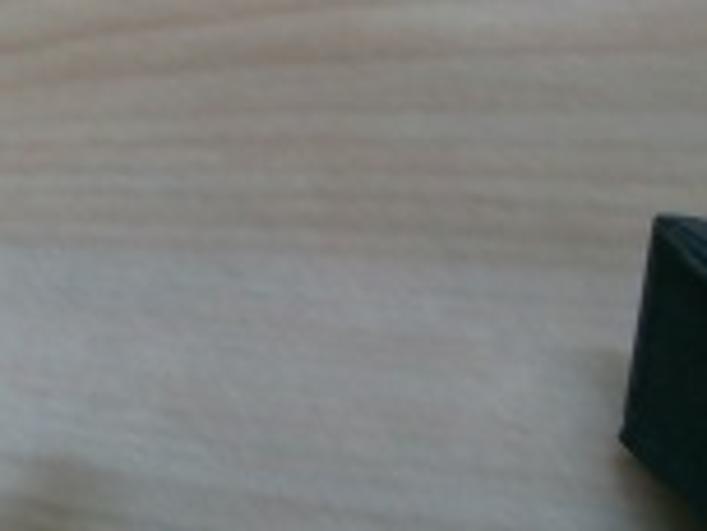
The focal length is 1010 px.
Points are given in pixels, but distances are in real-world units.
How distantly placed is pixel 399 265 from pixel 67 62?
0.06 m

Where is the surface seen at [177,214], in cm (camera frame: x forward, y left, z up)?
(13.0, 2.3, 0.7)

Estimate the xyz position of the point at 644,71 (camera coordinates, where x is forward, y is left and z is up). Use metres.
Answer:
(0.138, -0.037, 0.026)

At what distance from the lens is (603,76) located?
0.452 feet

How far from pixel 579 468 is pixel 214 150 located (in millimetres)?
60

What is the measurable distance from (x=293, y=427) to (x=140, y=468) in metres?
0.02

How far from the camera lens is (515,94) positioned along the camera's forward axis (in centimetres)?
13.7

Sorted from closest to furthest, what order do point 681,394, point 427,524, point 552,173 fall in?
1. point 681,394
2. point 427,524
3. point 552,173

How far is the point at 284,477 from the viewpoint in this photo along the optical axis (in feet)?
0.37

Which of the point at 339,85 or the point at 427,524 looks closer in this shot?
the point at 427,524

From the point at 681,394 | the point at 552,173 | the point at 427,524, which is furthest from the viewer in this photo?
the point at 552,173

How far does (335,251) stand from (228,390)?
0.02 metres

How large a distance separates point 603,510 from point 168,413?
0.158 ft

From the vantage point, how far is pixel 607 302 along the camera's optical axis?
12.3 centimetres

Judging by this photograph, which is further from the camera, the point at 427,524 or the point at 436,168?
the point at 436,168

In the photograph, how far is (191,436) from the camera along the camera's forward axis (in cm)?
11.6

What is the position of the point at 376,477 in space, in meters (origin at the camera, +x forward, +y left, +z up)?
(0.113, -0.002, -0.023)

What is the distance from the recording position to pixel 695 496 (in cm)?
9.2

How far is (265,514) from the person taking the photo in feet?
0.37

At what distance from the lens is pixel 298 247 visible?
0.416 ft

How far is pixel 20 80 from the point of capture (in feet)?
0.46
